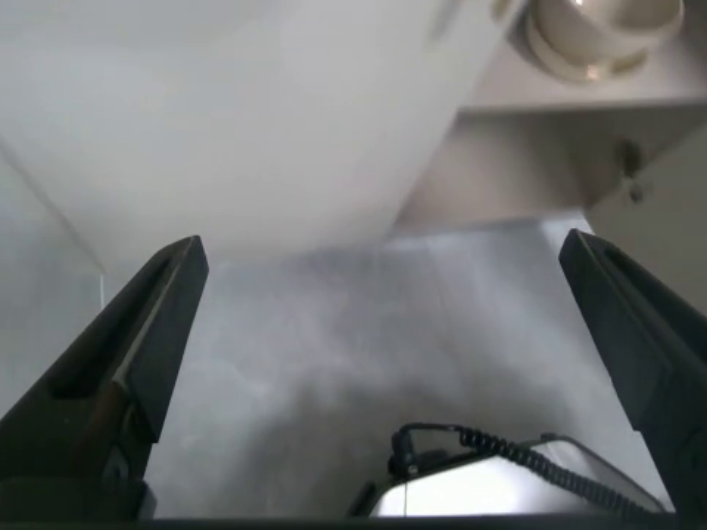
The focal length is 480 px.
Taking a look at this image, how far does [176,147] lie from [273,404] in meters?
0.448

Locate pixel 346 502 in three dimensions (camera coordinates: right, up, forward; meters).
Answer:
(-0.010, -0.351, 0.702)

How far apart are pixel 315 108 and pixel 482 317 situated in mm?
570

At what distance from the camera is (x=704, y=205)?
0.637 m

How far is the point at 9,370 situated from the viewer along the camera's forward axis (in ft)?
1.345

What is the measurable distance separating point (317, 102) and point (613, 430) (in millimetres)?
781

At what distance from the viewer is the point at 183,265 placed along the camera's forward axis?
12.4 centimetres

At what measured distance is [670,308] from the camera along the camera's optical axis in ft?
0.321

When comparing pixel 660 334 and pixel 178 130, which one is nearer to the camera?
pixel 660 334

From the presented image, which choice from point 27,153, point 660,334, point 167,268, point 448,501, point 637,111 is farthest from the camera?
point 637,111

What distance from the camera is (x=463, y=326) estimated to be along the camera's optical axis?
0.845 metres

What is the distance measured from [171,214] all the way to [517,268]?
636 millimetres

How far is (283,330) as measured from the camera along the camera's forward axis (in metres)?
0.776

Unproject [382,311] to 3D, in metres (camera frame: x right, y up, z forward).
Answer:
(0.049, -0.079, 0.823)

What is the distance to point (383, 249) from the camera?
33.98 inches

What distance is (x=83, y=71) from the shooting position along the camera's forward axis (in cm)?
31.3

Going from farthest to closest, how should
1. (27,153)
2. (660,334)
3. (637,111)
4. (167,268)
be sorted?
(637,111)
(27,153)
(167,268)
(660,334)

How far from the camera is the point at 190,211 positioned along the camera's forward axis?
1.755ft

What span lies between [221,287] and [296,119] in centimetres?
42.4

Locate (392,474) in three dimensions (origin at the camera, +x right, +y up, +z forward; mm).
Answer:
(46, -246, 558)

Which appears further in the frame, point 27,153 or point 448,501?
point 448,501

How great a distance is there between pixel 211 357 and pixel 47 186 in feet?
1.240

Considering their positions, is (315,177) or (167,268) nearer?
(167,268)
